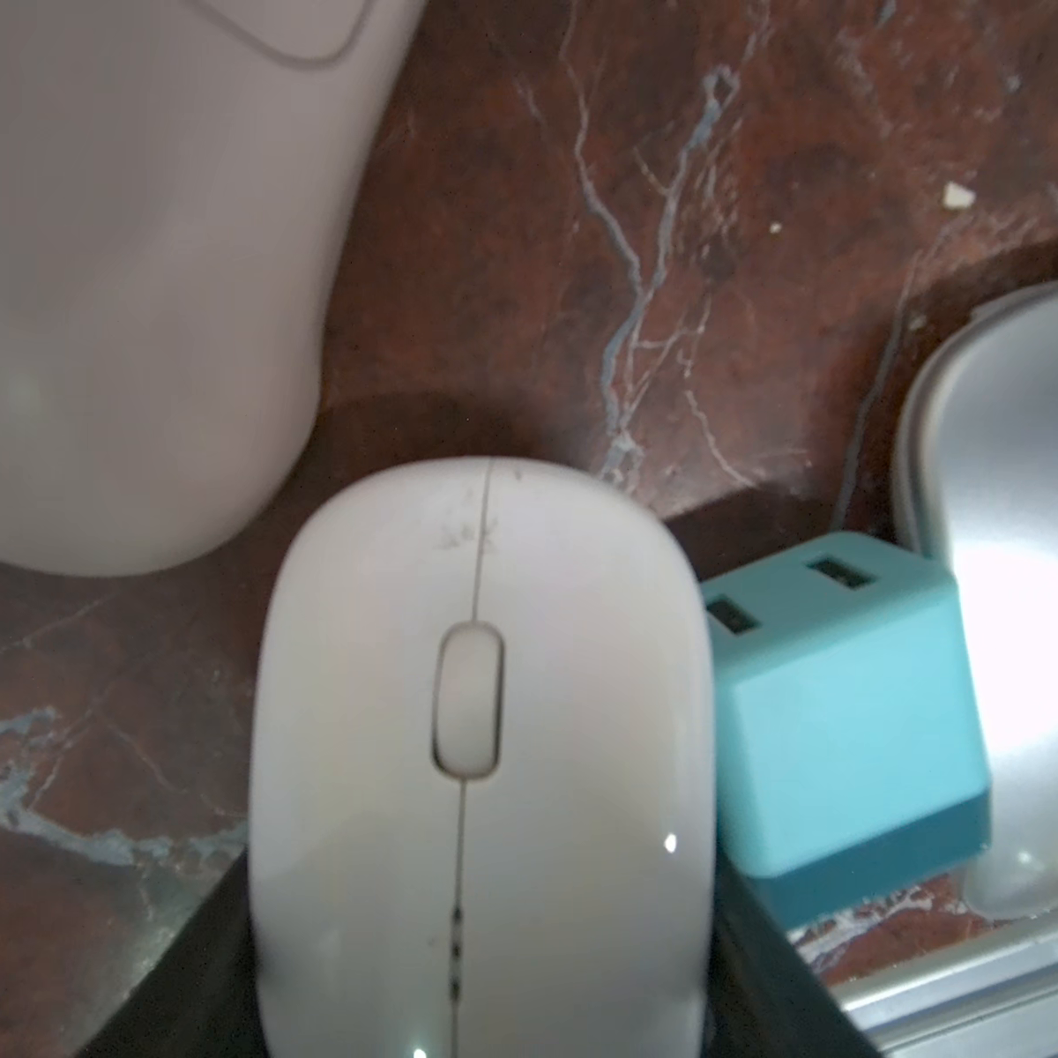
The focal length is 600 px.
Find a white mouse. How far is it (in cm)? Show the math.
Pixel: (485, 817)
Endpoints: (252, 758), (712, 758)
Span in pixels = 712 - 252 = 460 px
True span ≈ 5.5 cm
Depth = focal length × true span / span in pixels = 600 × 5.5 / 460 = 7.2 cm
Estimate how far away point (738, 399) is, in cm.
9.5
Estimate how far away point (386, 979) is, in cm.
6.7
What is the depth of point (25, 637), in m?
0.091
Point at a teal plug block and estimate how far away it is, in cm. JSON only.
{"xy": [850, 729], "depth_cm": 8.3}
